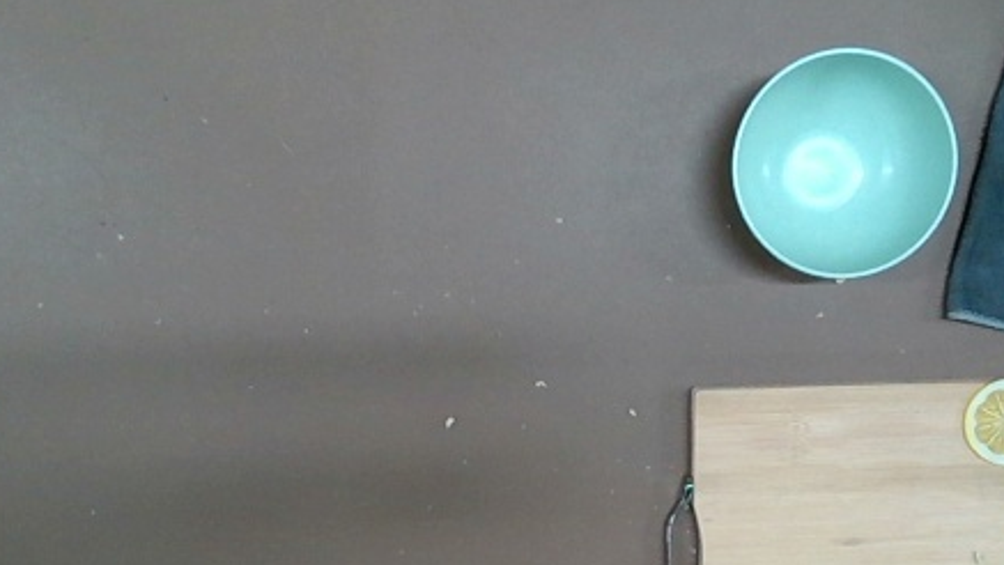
Suppose a robot drags the blue bowl @ 846,138 a little to the right. Relative to the image, is that away from the centre or toward the centre?
A: toward the centre
B: away from the centre
Answer:
B
Scanning the photo from its left edge to its right, does the centre come before or after the blue bowl @ 846,138?
A: after
B: before
Answer:
B
